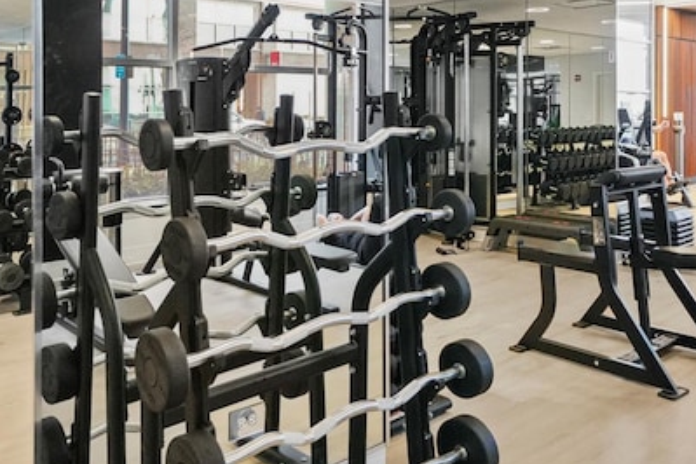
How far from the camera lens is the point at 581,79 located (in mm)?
7660

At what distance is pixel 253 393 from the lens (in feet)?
6.12

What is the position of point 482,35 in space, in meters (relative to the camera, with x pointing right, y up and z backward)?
(1.29, 1.90, -6.95)

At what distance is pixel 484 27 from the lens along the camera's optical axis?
6961 millimetres

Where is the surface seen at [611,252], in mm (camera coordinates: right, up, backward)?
(1272, -96, -3530)

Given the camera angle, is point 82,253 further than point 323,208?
No

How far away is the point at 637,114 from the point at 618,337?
15.0 feet

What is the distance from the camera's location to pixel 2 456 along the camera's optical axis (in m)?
1.86

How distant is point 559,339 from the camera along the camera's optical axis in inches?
160

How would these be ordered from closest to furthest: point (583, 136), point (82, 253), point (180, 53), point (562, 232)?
point (82, 253) < point (180, 53) < point (562, 232) < point (583, 136)

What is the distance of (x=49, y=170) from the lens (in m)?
1.64

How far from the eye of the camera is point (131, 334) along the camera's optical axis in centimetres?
184

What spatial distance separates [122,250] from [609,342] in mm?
2945

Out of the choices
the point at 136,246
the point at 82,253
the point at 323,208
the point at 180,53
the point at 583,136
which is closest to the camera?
the point at 82,253

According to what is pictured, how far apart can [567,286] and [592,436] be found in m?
2.59

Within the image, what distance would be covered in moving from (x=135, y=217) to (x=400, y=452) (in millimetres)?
1336

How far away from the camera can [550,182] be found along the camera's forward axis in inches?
280

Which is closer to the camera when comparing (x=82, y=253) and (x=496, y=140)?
(x=82, y=253)

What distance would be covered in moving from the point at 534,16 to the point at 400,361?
652 centimetres

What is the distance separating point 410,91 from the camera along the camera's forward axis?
7132 mm

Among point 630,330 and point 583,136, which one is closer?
point 630,330

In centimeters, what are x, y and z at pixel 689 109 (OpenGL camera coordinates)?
(526, 190, -1124)

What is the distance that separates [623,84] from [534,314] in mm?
4060
